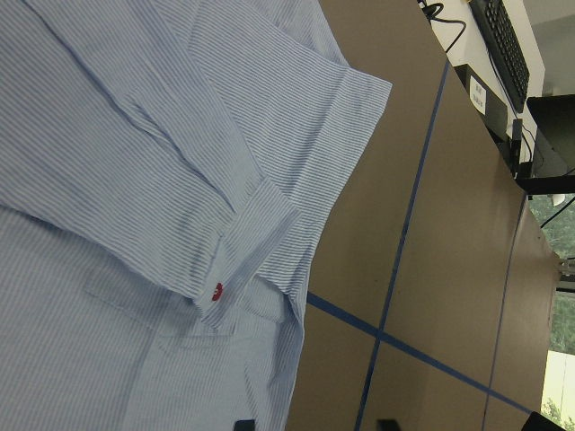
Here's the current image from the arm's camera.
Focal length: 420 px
the surface at (473, 238) depth from viewpoint:
26.6 in.
the surface at (123, 49) depth from viewpoint:
9.8 in.
the surface at (452, 83) depth from viewpoint:
23.9 in.
the surface at (12, 60) depth from viewpoint:
8.1 in.
the surface at (247, 307) depth from viewpoint:
12.7 in.
